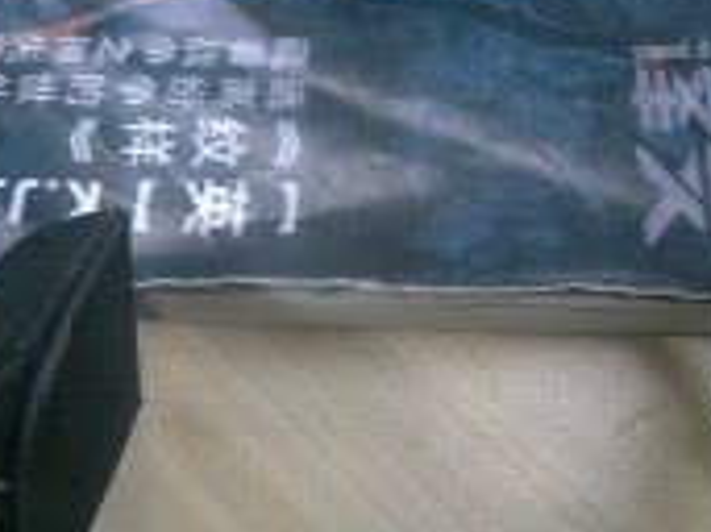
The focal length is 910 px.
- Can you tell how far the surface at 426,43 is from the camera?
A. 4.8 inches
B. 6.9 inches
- A. 4.8 inches
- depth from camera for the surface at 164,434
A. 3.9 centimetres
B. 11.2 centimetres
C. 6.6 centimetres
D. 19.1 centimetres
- B. 11.2 centimetres
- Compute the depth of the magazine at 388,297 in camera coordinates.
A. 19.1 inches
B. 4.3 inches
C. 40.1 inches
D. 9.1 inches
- B. 4.3 inches
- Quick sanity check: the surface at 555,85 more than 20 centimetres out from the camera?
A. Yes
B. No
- B. No
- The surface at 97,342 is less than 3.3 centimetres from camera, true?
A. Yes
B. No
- B. No
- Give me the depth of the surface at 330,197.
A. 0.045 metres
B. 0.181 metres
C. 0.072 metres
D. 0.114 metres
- D. 0.114 metres
